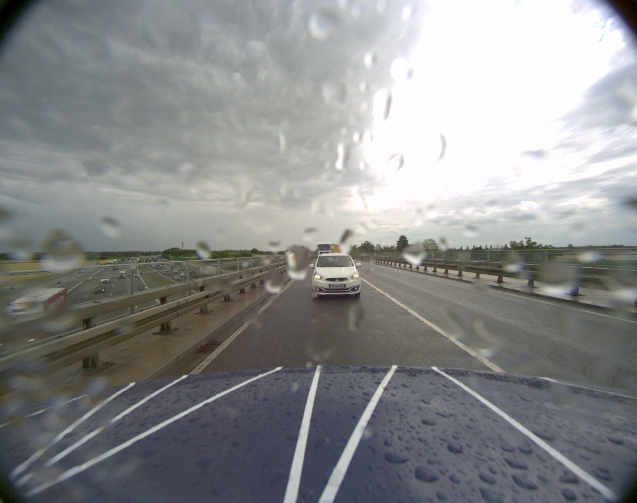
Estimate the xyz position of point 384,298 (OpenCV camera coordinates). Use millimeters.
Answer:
(2222, 1521, 7625)

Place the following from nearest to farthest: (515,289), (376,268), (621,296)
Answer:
(621,296)
(515,289)
(376,268)

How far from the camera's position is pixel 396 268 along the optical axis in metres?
19.6

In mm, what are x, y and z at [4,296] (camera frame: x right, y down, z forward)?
(-3893, 519, 2764)

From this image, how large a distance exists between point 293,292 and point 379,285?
13.3ft

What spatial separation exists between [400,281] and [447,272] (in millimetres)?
3490

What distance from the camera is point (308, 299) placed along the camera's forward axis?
791 centimetres

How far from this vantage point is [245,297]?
8169 millimetres

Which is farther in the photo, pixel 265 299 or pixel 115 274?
pixel 265 299

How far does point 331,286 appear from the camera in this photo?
7519 millimetres

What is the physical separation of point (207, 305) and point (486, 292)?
9.15m

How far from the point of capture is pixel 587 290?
582 cm

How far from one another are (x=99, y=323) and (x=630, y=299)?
10.0 meters

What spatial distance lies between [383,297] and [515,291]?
180 inches

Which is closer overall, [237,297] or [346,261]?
[237,297]

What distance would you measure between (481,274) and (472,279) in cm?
121

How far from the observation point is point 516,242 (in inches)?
1746

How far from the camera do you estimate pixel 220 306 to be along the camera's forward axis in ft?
21.6

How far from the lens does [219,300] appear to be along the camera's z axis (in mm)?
5690

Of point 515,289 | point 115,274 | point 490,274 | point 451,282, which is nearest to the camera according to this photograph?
point 115,274

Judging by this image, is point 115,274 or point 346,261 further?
point 346,261

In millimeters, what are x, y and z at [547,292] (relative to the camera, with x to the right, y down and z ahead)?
(7526, 1261, 7401)

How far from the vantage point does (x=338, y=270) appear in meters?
8.11
